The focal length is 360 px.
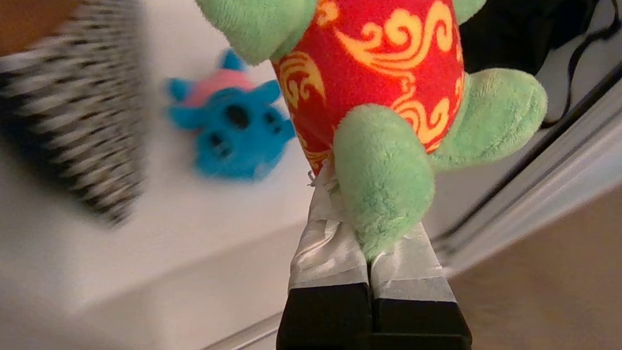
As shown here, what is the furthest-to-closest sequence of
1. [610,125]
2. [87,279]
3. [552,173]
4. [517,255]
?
[517,255]
[552,173]
[610,125]
[87,279]

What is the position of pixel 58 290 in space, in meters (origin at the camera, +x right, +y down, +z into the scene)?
(-0.229, 0.105, 0.334)

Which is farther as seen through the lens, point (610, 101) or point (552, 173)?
point (552, 173)

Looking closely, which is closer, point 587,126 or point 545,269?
point 587,126

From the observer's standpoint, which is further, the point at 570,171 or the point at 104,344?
the point at 570,171

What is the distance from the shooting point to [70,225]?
388 millimetres

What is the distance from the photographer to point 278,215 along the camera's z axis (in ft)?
1.459

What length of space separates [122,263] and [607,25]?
72.5cm

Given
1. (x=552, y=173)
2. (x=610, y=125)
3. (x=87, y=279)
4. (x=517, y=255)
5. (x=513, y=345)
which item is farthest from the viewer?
(x=517, y=255)

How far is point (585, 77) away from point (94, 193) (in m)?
0.714

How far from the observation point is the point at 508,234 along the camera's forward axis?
28.98 inches

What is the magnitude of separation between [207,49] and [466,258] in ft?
2.447

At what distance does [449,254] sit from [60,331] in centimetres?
87.5

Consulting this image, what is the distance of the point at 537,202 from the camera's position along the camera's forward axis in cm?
65.5

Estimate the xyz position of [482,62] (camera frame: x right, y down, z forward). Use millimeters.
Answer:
(289, -190, 601)

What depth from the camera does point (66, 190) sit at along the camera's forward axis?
0.395 metres

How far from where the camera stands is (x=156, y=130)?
48.3cm

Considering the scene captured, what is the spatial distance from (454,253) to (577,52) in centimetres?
56.4

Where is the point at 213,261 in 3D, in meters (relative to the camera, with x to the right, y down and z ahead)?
(-0.108, 0.095, 0.403)

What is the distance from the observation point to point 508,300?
99.1 centimetres

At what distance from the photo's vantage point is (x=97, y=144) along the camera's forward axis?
340 millimetres

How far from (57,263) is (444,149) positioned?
361 millimetres

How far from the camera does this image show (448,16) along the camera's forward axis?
4.86 inches
